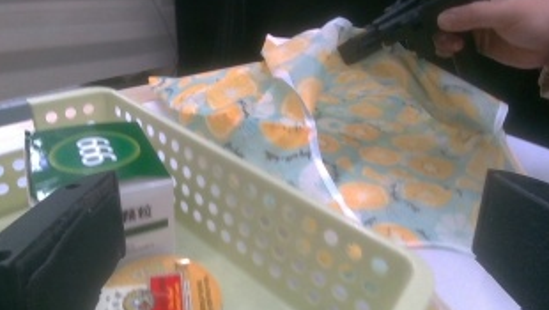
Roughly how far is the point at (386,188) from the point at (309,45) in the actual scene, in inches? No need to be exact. approximately 7 inches
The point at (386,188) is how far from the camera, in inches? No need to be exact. approximately 15 inches
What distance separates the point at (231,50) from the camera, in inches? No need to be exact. approximately 62 inches
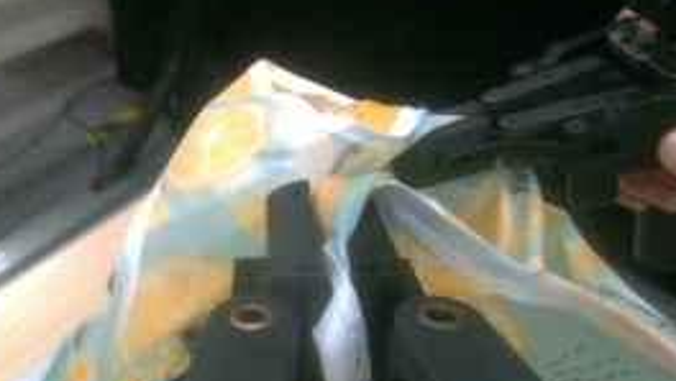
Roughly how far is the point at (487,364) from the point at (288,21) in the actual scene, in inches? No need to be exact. approximately 45 inches
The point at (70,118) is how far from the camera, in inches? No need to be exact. approximately 66 inches
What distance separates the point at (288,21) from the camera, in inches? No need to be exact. approximately 45 inches
